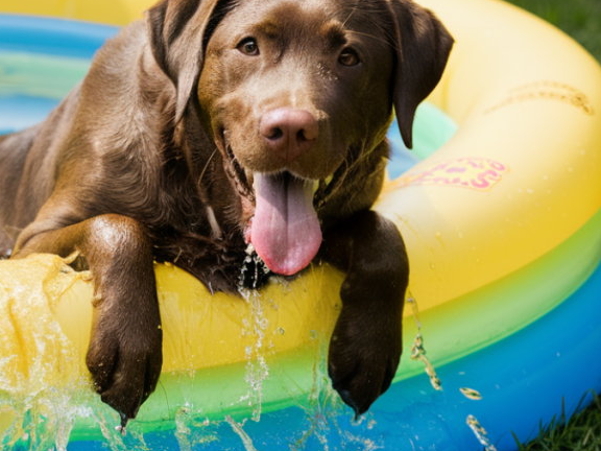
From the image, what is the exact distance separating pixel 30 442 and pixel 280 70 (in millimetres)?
1179

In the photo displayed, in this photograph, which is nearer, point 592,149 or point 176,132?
point 176,132

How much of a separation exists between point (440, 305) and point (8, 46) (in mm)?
3894

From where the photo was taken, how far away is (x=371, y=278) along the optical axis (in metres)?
2.61

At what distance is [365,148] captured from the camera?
2639mm

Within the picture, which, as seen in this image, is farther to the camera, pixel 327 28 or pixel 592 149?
pixel 592 149

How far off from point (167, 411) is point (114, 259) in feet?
1.49

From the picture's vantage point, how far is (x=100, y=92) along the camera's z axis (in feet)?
9.32

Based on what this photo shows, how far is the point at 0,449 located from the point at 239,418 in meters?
0.66

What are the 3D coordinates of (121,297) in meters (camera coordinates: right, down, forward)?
(-0.46, 0.18, 2.33)

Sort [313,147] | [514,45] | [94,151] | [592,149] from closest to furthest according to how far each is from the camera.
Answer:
[313,147] < [94,151] < [592,149] < [514,45]

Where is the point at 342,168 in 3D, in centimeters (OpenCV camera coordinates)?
(12, -16, 256)

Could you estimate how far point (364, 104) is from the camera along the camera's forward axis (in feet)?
8.44

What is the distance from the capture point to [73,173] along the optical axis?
2.77m

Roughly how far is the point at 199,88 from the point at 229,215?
0.38m

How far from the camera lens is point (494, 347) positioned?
3176 millimetres

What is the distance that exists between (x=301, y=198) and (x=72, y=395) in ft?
2.58

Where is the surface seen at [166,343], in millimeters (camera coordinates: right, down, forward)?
(-356, 314, 2432)

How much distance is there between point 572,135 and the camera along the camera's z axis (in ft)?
11.8

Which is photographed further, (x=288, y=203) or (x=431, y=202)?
(x=431, y=202)

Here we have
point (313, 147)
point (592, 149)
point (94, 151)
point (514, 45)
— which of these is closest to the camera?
point (313, 147)

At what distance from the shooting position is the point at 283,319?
2603 millimetres

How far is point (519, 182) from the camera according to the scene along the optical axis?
3.27 m
